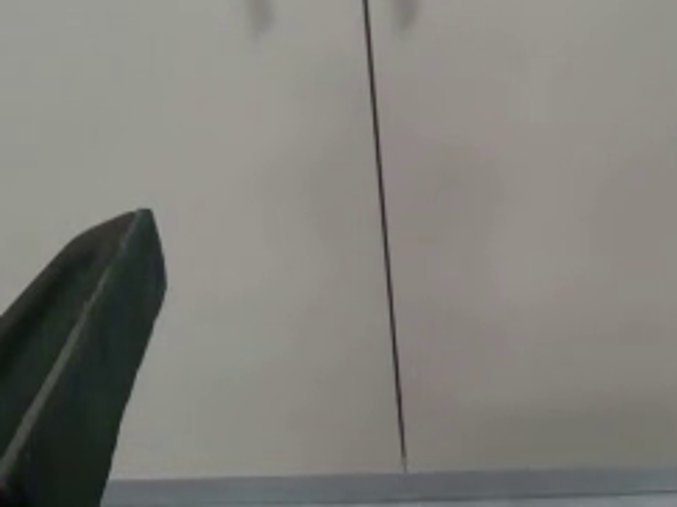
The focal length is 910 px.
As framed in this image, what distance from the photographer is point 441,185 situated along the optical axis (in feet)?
1.935

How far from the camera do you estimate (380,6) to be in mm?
516

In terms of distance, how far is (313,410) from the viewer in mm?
737

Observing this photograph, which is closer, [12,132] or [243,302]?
[12,132]

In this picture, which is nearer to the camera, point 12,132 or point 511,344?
point 12,132

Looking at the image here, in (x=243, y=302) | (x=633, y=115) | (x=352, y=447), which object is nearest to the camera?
(x=633, y=115)

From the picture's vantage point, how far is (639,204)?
589mm

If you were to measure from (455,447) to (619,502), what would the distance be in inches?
8.28

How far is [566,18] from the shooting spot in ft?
1.680

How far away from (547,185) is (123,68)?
26.8 cm

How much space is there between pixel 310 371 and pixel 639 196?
0.921ft

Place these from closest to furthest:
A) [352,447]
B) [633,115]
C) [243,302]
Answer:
[633,115] → [243,302] → [352,447]

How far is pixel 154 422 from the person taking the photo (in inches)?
29.54

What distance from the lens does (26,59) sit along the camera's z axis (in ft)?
1.806

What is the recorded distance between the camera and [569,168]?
575 mm

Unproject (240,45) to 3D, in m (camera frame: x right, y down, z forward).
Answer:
(-0.054, -0.119, 0.537)

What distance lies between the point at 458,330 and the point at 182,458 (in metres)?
0.270

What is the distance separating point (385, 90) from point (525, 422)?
0.322 m

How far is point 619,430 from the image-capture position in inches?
28.88

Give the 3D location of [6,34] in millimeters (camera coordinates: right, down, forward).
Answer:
(-185, -123, 542)

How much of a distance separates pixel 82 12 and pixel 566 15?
0.889 ft

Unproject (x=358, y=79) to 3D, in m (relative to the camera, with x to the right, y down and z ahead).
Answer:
(0.013, -0.103, 0.546)

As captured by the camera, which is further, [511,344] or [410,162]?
[511,344]
